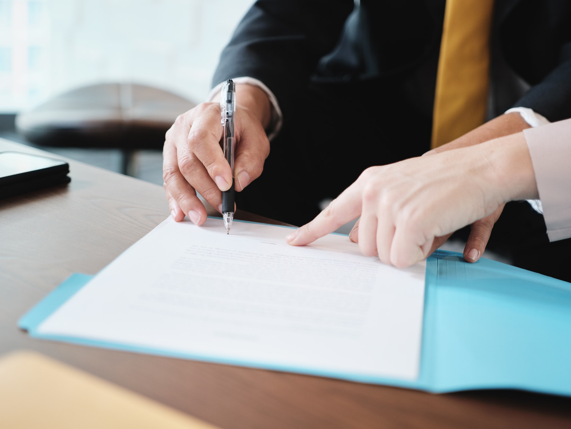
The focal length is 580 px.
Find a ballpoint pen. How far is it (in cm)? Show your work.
Pixel: (228, 149)
Endpoints: (228, 79), (228, 232)
Size in pixels = 232 - 79 = 153 px
Physical size ≈ 12.7 cm
Depth = focal length * physical size / size in pixels = 580 * 12.7 / 153 = 48.1 cm
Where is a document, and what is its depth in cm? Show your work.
Pixel: (252, 301)
Endpoints: (69, 298), (423, 314)
Size in pixels = sqrt((423 - 69)^2 + (314 - 298)^2) = 354 px
Physical size ≈ 21.9 cm
Depth = focal length * physical size / size in pixels = 580 * 21.9 / 354 = 35.9 cm
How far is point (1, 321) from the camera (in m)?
0.343
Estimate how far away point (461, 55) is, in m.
0.718
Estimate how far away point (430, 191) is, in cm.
40.5
